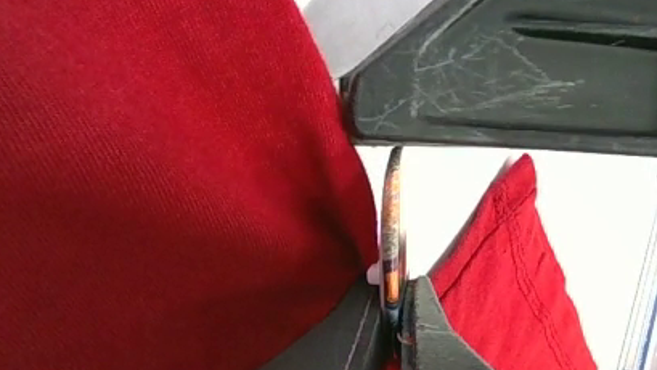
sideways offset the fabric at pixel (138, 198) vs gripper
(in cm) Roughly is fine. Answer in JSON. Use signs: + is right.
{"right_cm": -4}

